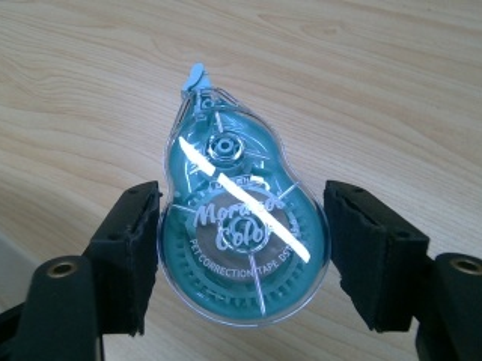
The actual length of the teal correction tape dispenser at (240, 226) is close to 58 mm.
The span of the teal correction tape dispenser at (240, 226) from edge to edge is 39 mm.
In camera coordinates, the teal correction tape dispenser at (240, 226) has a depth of 78 mm.
